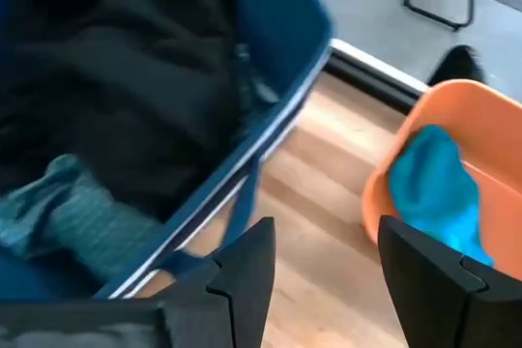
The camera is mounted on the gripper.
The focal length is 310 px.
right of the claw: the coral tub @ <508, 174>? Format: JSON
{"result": true}

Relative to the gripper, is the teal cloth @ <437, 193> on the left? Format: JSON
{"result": false}

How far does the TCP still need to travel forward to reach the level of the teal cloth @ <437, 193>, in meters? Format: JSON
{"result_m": 0.153}

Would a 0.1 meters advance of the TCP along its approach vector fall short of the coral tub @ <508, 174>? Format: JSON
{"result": true}

